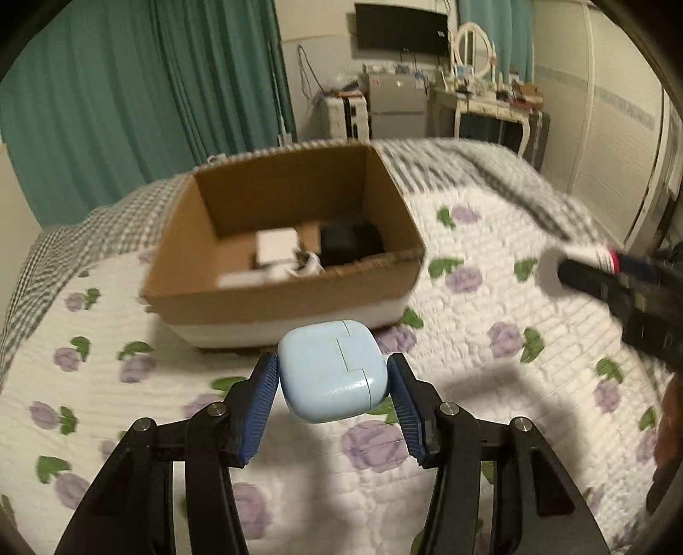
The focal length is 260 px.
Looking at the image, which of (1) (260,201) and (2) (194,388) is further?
(1) (260,201)

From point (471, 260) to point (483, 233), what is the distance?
59 mm

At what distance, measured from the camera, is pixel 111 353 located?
236 mm

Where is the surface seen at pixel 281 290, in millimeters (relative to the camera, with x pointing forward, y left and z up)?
(178, 35, 1)

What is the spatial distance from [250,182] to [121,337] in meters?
0.261

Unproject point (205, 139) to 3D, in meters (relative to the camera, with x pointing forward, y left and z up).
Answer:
(1.781, 1.078, 1.305)

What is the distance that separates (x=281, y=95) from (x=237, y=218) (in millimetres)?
1968

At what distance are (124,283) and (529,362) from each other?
53.2 centimetres

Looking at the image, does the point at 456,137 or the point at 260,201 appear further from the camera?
the point at 456,137

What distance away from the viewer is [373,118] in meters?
1.475

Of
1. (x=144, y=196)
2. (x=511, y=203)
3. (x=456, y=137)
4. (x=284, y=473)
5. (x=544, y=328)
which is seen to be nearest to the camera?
(x=284, y=473)

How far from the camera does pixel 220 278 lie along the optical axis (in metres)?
0.303

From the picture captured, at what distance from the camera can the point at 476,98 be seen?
1.247 metres

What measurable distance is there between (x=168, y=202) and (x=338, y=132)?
144.4 centimetres

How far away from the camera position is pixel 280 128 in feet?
6.053

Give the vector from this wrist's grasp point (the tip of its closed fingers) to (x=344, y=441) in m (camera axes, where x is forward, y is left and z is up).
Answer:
(0.047, -0.010, -0.079)

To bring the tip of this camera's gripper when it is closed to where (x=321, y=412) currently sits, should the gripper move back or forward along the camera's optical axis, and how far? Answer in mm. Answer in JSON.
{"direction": "back", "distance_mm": 29}

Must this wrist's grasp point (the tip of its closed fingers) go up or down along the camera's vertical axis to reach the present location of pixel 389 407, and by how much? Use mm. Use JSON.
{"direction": "down", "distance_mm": 58}

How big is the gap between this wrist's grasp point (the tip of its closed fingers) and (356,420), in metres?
0.091

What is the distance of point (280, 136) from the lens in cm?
189.2

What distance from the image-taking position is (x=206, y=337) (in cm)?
22.0

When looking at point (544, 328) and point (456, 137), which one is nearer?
point (544, 328)

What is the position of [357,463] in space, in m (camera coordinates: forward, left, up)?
(0.167, -0.019, -0.128)

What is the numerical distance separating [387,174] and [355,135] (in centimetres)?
161.4

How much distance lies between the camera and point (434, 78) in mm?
1454

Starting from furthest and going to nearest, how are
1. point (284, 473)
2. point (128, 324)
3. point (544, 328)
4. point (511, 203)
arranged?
point (511, 203) → point (128, 324) → point (544, 328) → point (284, 473)

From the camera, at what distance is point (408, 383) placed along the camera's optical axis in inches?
3.51
